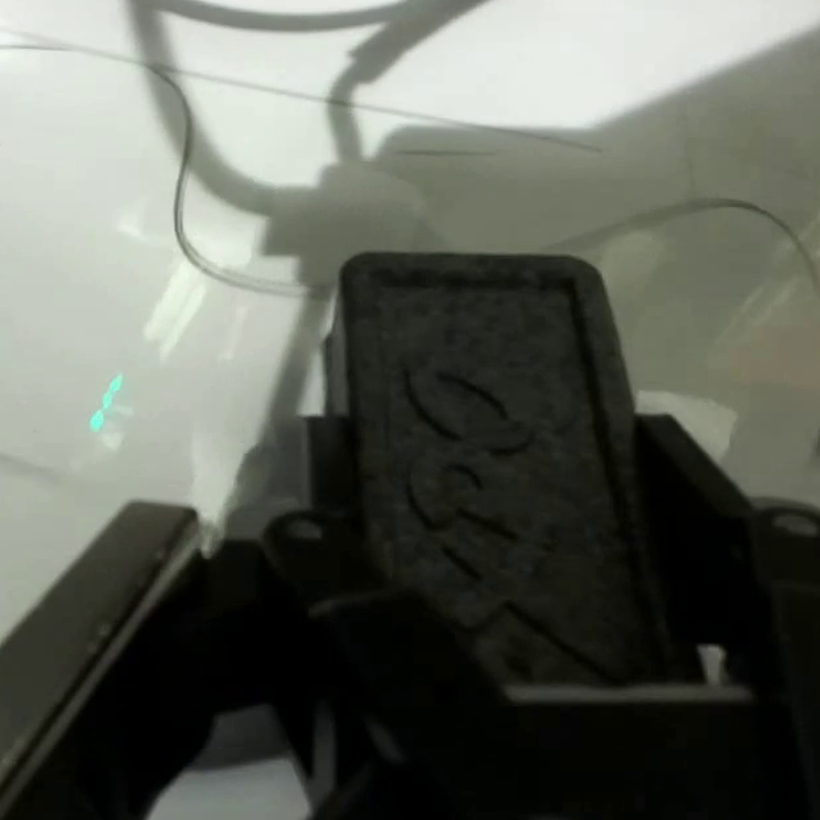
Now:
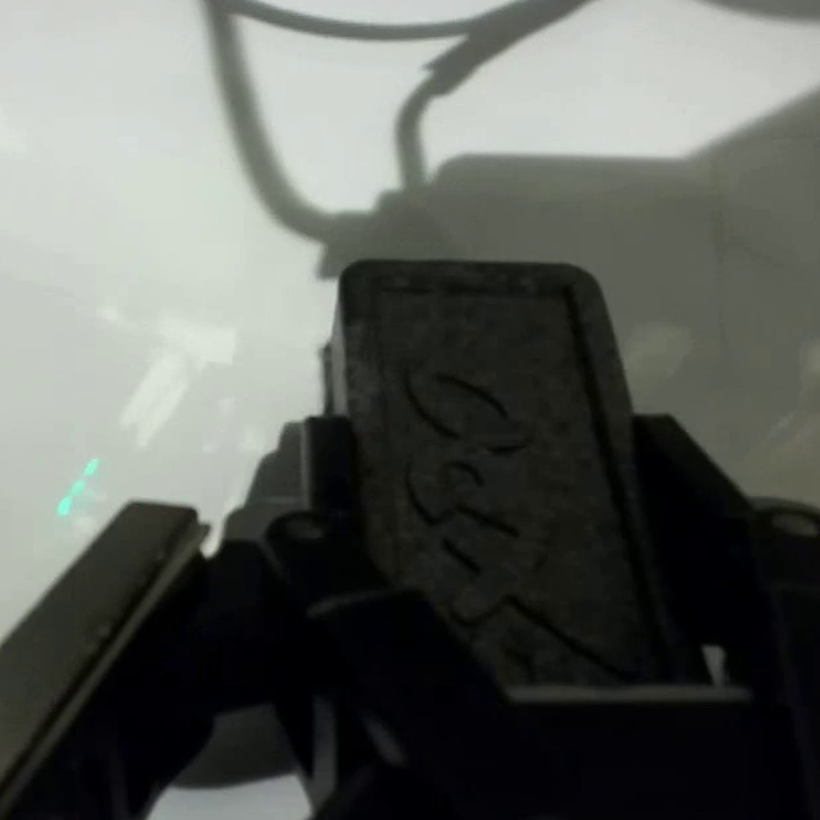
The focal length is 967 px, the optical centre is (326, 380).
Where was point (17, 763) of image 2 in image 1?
on the gripper
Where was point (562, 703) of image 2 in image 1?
on the gripper
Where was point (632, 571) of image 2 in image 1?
on the gripper
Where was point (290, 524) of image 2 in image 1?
on the gripper
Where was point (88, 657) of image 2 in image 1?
on the gripper
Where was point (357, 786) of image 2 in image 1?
on the gripper
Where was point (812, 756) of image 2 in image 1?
on the gripper
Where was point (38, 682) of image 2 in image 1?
on the gripper
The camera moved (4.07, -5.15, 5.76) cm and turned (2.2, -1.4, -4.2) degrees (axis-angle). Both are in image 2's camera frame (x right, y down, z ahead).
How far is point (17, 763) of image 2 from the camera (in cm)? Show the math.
In image 1: it moves with the camera, so can't triangulate
Depth by eye ≈ 8.4 cm
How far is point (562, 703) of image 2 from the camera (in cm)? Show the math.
In image 1: it moves with the camera, so can't triangulate
Depth by eye ≈ 9.6 cm
